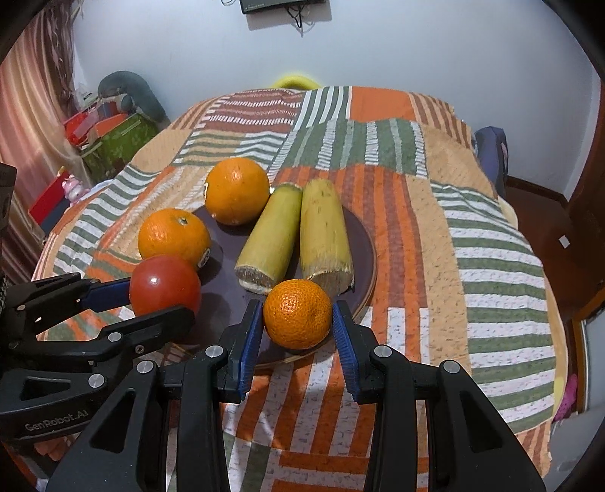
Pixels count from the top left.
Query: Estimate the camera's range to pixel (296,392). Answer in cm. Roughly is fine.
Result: Maybe 13 cm.
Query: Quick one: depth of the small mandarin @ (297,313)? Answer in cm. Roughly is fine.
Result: 11 cm or so.
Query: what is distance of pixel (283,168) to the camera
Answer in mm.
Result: Estimated at 295 mm.
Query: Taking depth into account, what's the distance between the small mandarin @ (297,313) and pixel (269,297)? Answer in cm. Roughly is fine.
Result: Best guess: 2 cm.
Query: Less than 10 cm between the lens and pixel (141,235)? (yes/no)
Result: no
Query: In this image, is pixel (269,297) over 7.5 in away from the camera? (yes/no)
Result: no
